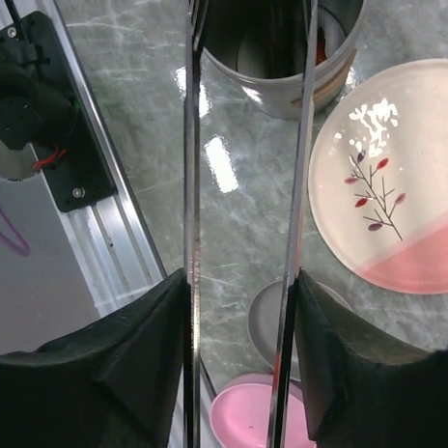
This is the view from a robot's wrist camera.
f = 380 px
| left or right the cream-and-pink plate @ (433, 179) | right |
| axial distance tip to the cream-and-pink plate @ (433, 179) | 17 centimeters |
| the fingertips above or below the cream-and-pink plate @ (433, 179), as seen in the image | below |
